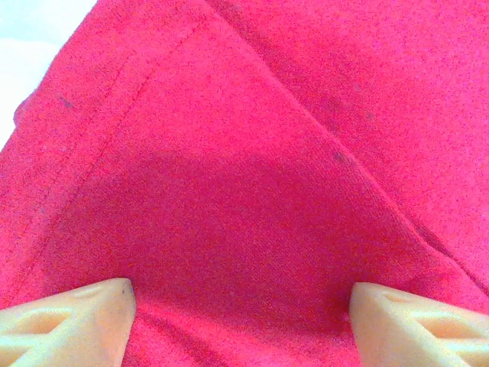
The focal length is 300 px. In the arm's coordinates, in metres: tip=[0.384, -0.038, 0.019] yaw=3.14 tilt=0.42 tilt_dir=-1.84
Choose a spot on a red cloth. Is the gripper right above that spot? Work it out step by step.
Red cloth: pixel (248, 158)
Going straight down, the gripper lands at: (241, 293)
Error right in the picture ≈ 0.002 m
Error up in the picture ≈ 0.043 m
Picture right, in the arm's axes = (cos(yaw), sin(yaw)) = (cos(3.14), sin(3.14)) = (-1.000, 0.002)
Picture up, in the arm's axes = (-sin(yaw), cos(yaw)) = (-0.002, -1.000)
Move = error right · picture right + error up · picture up = 0.002 · (-1.000, 0.002) + 0.043 · (-0.002, -1.000) = (-0.002, -0.043) m
New position = tip + move = (0.384, -0.038) + (-0.002, -0.043) = (0.382, -0.081) m
Length of the move = √((-0.002)² + (-0.043)²) = 0.043 m
Lined up (within 0.02 m)? 0.043 ≥ 0.02, so no
